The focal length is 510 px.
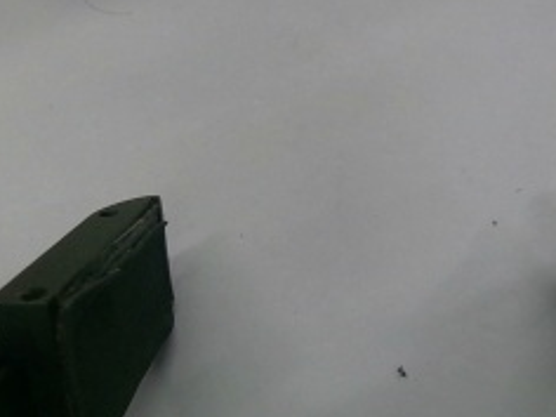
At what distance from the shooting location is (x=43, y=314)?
6.3 cm

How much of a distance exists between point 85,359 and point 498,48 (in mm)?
120

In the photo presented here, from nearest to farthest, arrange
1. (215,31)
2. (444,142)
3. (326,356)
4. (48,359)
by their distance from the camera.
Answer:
1. (48,359)
2. (326,356)
3. (444,142)
4. (215,31)

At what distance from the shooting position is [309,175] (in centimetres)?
11.7

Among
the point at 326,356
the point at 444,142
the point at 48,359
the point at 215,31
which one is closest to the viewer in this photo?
the point at 48,359

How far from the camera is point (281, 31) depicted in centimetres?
13.9

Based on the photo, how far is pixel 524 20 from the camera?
0.440ft

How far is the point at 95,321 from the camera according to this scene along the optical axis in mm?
70

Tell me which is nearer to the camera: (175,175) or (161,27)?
(175,175)

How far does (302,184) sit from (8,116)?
74 millimetres

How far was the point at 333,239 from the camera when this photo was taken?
10.9 centimetres

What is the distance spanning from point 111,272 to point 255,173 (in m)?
0.051

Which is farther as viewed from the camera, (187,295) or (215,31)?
(215,31)

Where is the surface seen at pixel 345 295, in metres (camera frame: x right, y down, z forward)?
(0.014, 0.018, 0.103)

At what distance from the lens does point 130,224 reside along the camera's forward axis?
0.083 metres

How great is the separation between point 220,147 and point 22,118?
0.161 ft

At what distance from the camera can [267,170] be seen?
4.68 inches

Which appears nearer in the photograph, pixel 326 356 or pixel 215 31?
pixel 326 356

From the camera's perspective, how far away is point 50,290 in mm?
65

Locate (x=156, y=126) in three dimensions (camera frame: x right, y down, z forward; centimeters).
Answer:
(-2.8, -2.0, 12.8)

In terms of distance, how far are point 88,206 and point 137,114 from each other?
0.085 ft

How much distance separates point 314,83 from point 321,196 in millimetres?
32

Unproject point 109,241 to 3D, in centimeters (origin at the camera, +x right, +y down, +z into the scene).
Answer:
(-2.4, 0.5, 7.8)
